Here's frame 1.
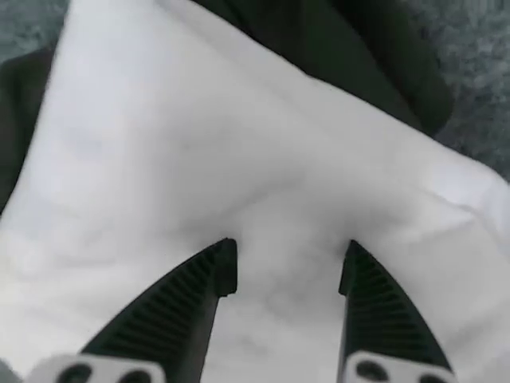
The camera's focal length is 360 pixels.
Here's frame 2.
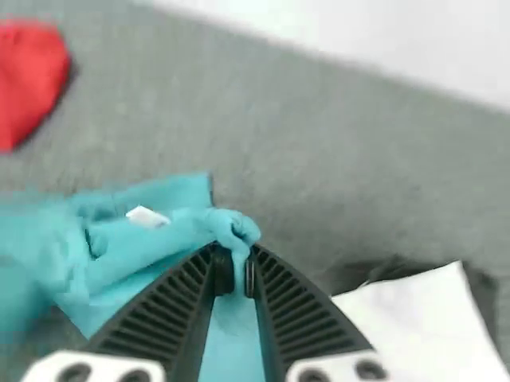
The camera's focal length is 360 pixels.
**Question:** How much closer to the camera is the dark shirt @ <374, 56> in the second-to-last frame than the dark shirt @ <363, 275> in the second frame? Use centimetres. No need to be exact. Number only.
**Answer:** 25

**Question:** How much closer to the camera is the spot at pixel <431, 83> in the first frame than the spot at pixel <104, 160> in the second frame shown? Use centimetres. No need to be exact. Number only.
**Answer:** 28

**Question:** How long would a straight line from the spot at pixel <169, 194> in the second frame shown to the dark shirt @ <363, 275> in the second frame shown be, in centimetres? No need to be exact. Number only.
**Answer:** 22

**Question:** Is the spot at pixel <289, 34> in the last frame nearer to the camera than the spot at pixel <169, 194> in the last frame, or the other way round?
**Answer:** spot at pixel <169, 194> in the last frame

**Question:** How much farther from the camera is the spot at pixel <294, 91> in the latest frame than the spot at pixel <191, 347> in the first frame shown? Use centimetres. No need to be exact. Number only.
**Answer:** 37

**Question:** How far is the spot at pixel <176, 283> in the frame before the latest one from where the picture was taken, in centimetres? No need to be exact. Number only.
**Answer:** 11

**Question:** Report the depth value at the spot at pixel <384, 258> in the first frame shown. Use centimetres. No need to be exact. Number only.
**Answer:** 14

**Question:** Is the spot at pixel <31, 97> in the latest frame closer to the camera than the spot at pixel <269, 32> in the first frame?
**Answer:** no

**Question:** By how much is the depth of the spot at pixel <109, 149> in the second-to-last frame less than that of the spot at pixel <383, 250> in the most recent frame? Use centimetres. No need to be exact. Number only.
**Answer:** 25

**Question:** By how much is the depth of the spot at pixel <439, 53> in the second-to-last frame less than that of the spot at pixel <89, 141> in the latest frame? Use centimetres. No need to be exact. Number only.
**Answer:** 29

